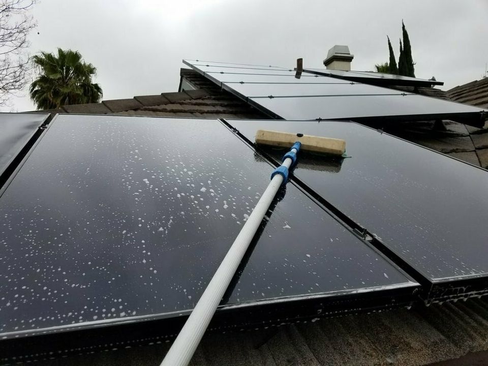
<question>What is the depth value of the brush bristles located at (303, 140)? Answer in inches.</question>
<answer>44.5 inches from the camera.</answer>
